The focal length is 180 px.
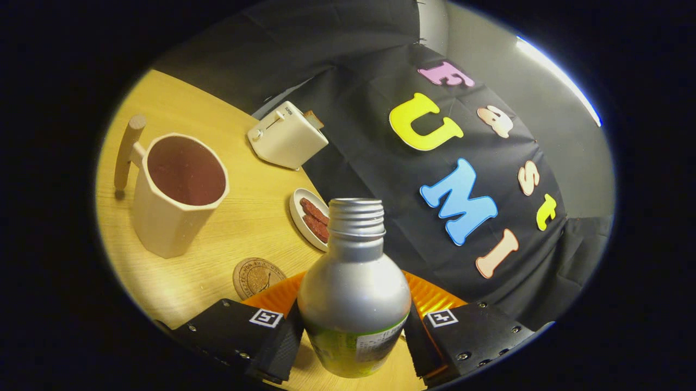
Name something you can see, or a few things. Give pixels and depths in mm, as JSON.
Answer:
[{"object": "silver aluminium bottle", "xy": [353, 292], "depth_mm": 74}, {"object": "wooden table", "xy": [239, 228], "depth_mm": 206}]

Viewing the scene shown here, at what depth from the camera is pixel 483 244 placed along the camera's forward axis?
2.073ft

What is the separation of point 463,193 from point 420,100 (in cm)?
54.0

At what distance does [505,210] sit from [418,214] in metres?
0.479

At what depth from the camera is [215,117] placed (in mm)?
321

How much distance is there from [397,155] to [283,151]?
45.4cm

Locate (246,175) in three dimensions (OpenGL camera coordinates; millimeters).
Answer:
(-220, 65, -317)

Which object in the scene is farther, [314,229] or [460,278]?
[460,278]

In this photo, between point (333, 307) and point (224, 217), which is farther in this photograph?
point (224, 217)

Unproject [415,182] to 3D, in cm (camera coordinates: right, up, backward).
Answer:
(24.8, 9.3, -67.5)

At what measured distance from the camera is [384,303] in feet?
0.239

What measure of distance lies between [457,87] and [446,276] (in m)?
1.140

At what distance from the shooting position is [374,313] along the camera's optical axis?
6.9 centimetres

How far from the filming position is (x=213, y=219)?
0.576 feet

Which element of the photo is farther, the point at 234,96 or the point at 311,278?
the point at 234,96

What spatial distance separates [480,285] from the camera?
617mm

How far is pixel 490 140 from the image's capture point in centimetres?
63.7

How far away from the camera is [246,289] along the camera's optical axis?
140mm
